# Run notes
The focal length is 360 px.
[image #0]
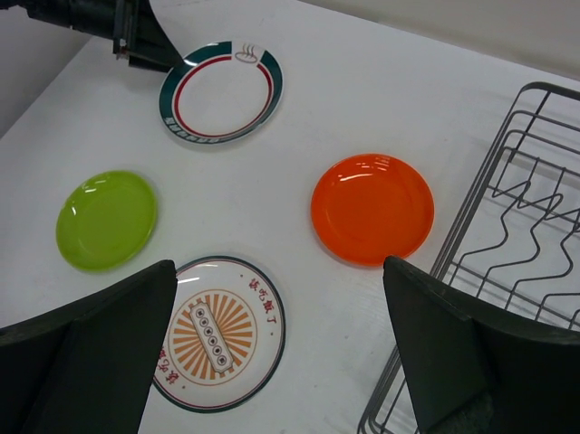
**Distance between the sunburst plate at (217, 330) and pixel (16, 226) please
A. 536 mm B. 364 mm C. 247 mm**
B.

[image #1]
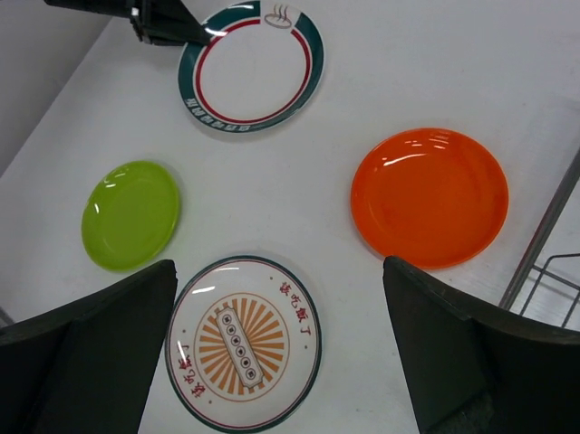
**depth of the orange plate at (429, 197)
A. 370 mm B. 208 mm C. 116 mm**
A.

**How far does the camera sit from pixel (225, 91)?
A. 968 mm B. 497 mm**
B.

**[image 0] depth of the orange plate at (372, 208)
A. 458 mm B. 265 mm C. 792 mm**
A.

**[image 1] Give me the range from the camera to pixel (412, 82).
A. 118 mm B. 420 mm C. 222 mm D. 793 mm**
B.

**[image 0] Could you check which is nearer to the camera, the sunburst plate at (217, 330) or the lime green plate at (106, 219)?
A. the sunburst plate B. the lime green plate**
A.

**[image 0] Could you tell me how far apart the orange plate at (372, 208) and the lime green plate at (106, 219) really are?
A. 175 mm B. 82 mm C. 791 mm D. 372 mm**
D.

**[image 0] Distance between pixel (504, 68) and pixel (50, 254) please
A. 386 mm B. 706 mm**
B.

